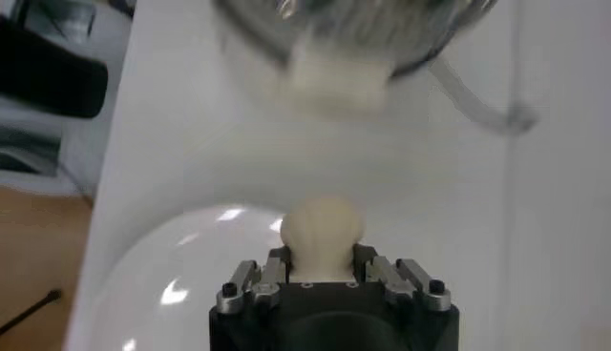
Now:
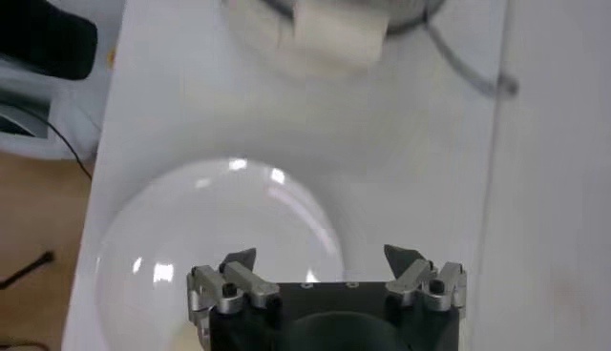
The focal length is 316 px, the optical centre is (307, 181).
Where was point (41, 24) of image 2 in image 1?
[54, 68]
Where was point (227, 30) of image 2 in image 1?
[228, 73]
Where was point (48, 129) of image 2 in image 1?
[56, 167]
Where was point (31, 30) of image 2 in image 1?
[43, 75]
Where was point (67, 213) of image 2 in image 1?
[72, 249]
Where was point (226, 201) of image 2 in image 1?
[225, 249]
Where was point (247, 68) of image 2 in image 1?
[248, 110]
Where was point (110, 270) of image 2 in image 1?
[101, 326]
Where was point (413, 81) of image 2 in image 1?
[419, 118]
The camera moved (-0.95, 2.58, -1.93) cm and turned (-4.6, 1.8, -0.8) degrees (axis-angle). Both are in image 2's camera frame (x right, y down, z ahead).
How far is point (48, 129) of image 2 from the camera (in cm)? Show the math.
Match in image 1: (56, 167)
Lens distortion: small
Corrected for the turn = (56, 167) rotated by (4.6, -1.8, 0.8) degrees = (38, 137)
Parallax in x = 38 - 48 = -10 px
Pixels from centre = 38 - 307 = -269 px
Depth = (focal length · move right - pixels from centre · move ahead) / parallax = (316 · (-0.95) - (-269) · (-1.93)) / (-10) = (-300.2 - 519.17) / (-10) = -819.37 / (-10) = 81.9 cm
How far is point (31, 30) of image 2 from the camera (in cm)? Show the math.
Match in image 1: (43, 75)
Lens distortion: small
Corrected for the turn = (43, 75) rotated by (4.6, -1.8, 0.8) degrees = (19, 38)
Parallax in x = 19 - 31 = -12 px
Pixels from centre = 19 - 307 = -288 px
Depth = (focal length · move right - pixels from centre · move ahead) / parallax = (316 · (-0.95) - (-288) · (-1.93)) / (-12) = (-300.2 - 555.84) / (-12) = -856.04 / (-12) = 71.3 cm
